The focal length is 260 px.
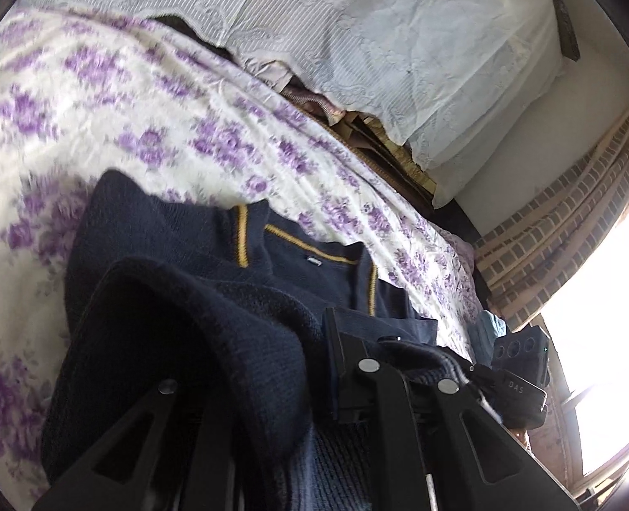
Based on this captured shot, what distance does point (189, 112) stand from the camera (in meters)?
0.19

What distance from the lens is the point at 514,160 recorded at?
0.70m

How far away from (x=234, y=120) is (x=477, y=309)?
0.73 meters

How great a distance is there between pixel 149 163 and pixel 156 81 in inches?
4.59

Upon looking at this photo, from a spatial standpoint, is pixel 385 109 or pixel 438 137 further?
pixel 438 137

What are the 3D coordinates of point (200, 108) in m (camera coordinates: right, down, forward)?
(-0.111, -0.145, 0.204)

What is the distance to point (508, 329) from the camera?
610mm

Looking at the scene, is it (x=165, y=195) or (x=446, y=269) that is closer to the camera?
(x=165, y=195)

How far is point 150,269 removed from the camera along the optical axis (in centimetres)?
6.7

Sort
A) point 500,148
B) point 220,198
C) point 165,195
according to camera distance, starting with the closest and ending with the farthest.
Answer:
1. point 165,195
2. point 220,198
3. point 500,148

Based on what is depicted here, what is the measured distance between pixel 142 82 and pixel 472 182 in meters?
1.03

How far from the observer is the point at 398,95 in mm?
453

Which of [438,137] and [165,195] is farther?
[438,137]

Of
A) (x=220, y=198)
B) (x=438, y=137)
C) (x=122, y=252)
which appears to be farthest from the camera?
(x=438, y=137)

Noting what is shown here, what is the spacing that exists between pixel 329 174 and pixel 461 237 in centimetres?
77.7

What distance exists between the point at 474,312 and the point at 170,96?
77.7 cm

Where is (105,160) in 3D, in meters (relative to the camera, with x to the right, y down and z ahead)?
(-0.131, -0.060, 0.114)

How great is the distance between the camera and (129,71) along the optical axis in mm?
145

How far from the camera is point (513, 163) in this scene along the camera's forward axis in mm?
713

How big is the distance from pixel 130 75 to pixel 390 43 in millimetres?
454

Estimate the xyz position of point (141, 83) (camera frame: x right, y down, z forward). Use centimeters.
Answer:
(-15.8, -16.0, 15.6)

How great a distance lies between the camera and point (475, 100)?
1.652 ft

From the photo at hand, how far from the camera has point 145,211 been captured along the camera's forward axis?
0.346 feet
